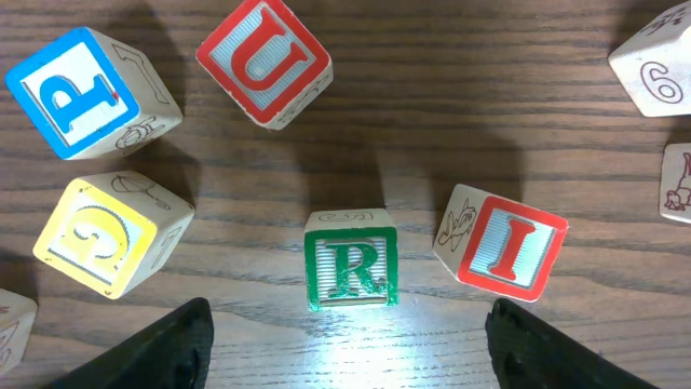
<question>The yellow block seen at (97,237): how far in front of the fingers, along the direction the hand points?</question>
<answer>21 millimetres.</answer>
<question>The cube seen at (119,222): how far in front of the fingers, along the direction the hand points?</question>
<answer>22 millimetres.</answer>
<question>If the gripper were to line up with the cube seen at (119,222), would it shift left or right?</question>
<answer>Left.</answer>
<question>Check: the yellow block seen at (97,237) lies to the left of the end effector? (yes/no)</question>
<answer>Yes.</answer>
